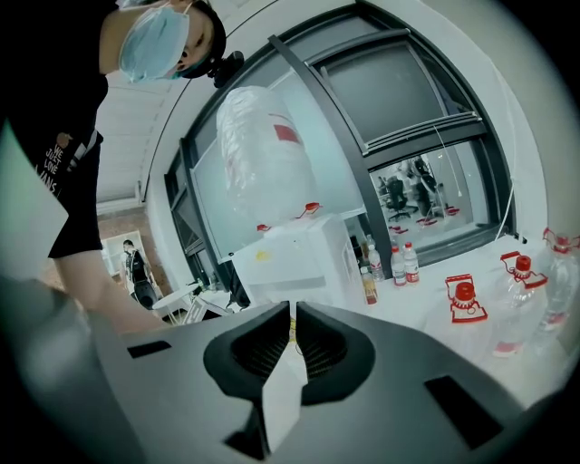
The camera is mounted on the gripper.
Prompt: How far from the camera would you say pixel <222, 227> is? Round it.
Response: roughly 156 centimeters

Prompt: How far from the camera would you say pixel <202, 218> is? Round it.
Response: roughly 171 centimeters

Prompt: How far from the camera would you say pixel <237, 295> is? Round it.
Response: roughly 117 centimeters

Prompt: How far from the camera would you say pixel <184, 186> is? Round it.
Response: roughly 169 centimeters

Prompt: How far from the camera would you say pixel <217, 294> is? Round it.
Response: roughly 178 centimeters

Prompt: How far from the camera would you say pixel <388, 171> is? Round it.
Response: roughly 77 centimeters

